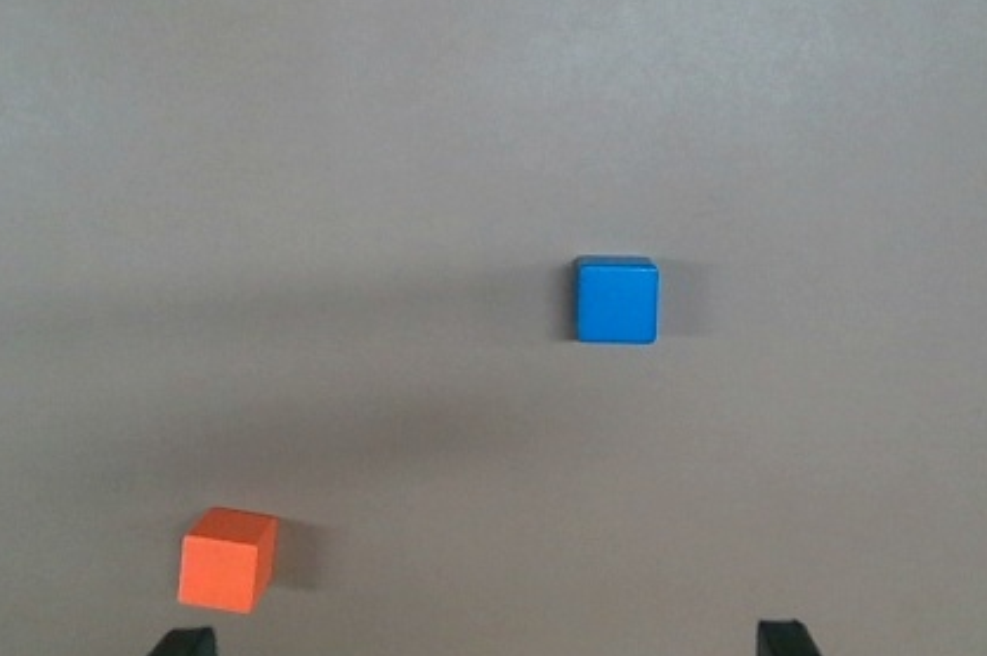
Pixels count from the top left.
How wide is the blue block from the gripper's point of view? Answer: About 50 mm across.
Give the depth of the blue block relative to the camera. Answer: Somewhere near 569 mm.
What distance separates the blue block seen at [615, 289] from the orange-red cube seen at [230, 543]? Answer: About 304 mm, straight-line.
